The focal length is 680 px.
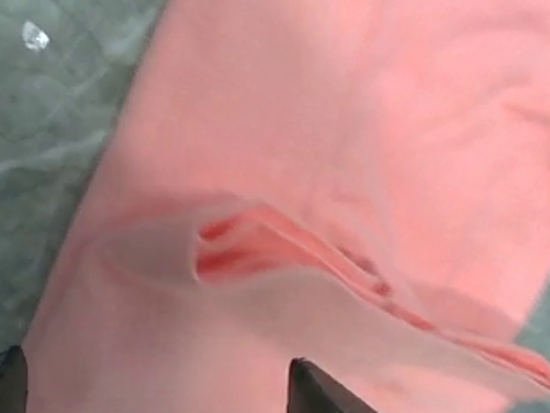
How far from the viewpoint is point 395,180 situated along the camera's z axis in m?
0.268

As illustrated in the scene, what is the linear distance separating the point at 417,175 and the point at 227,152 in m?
0.089

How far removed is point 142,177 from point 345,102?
0.080 m

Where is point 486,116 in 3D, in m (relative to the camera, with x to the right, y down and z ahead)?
(0.083, -0.035, 0.290)

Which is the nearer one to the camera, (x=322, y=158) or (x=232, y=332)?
(x=232, y=332)

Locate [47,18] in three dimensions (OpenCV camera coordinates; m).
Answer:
(-0.060, -0.049, 0.178)

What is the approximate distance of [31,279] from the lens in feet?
0.623

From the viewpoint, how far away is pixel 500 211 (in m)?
0.308

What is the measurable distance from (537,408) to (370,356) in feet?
0.556

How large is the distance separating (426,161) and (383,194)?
24 millimetres

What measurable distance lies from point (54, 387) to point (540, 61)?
0.758 feet

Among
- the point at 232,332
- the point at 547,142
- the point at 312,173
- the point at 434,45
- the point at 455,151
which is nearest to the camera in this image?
the point at 232,332

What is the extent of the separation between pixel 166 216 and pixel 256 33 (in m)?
0.064

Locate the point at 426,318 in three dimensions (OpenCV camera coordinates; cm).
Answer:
(5.9, 4.5, 27.2)

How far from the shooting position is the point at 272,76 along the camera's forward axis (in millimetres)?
224

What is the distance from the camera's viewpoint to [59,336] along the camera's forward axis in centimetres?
19.4

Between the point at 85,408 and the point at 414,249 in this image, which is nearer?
the point at 85,408

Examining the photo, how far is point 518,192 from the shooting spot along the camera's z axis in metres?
0.310

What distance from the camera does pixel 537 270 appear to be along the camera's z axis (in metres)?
0.332

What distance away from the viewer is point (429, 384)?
0.280m

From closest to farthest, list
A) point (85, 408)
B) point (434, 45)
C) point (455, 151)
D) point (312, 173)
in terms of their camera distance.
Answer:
1. point (85, 408)
2. point (312, 173)
3. point (434, 45)
4. point (455, 151)

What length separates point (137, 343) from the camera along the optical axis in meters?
0.204

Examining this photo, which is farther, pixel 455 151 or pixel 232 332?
pixel 455 151
